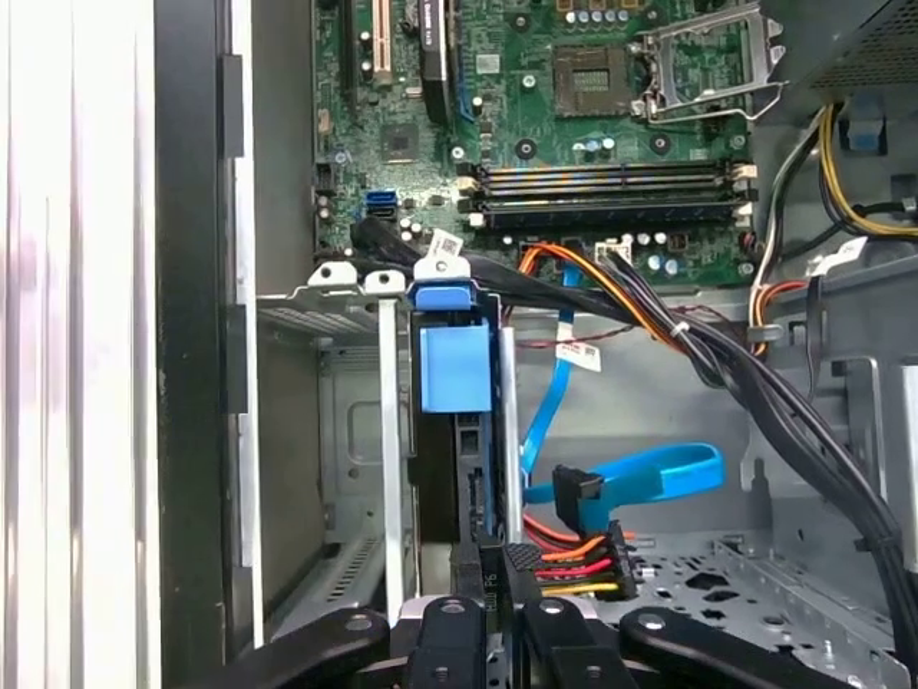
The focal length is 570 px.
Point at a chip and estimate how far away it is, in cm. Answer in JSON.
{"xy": [591, 72], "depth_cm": 32.0}
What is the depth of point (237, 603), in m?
0.162
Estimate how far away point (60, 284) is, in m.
0.344
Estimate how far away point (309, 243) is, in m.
0.298
